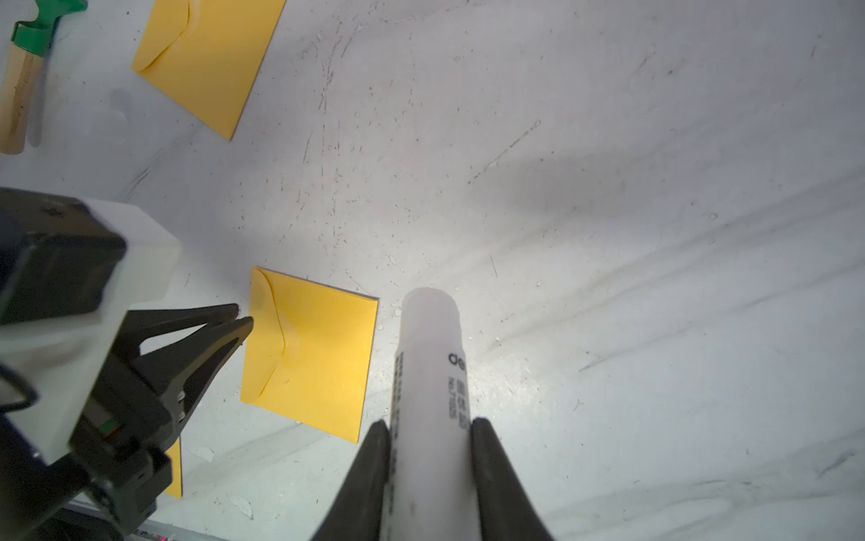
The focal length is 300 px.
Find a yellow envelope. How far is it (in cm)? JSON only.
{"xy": [311, 339], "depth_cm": 23.9}
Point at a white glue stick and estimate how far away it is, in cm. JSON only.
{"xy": [430, 492], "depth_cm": 6.9}
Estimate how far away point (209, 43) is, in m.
0.23
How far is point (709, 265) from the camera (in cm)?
17.2
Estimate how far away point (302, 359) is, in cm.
24.3
